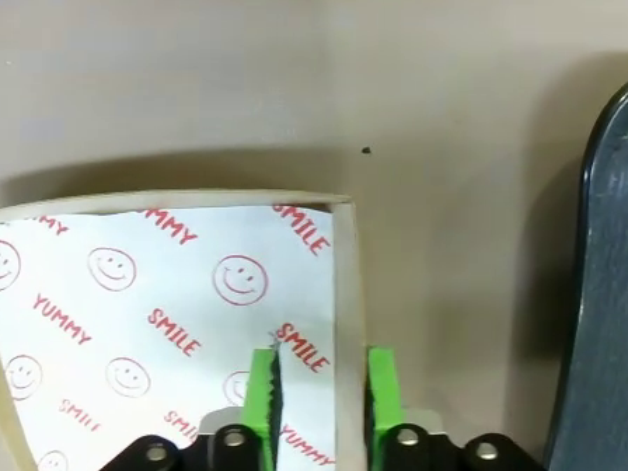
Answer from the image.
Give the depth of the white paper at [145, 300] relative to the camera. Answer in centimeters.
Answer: Roughly 16.5 cm.
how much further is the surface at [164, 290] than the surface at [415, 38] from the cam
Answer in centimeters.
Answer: The surface at [164, 290] is 2.7 cm farther back.
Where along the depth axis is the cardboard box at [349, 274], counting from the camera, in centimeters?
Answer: Estimated at 15.6 cm.
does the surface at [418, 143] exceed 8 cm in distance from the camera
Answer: Yes.
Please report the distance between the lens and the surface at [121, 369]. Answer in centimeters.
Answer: Looks like 17.6 cm.
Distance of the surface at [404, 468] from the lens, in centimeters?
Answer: Estimated at 9.0 cm.
